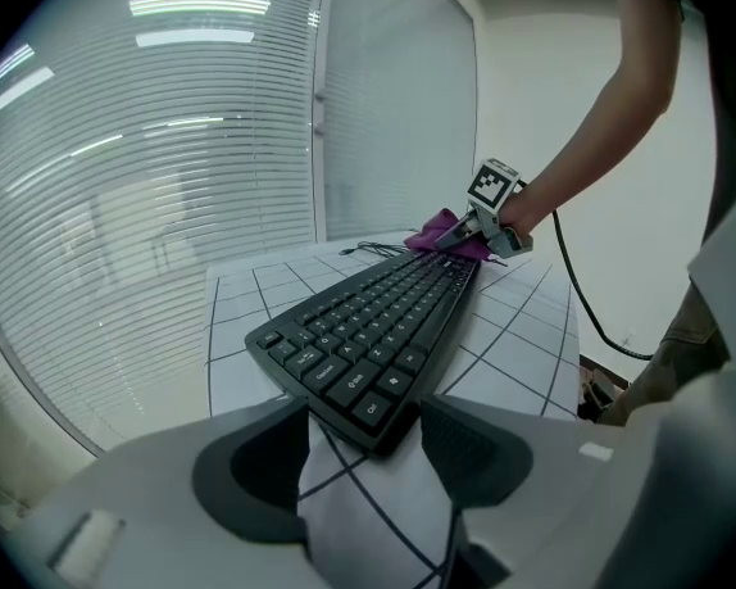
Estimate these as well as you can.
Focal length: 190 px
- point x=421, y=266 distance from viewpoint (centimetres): 30.9
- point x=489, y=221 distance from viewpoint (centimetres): 27.0
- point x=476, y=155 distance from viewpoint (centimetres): 95.7
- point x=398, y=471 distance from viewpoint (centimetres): 7.9
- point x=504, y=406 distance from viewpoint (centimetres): 11.1
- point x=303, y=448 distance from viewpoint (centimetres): 7.3
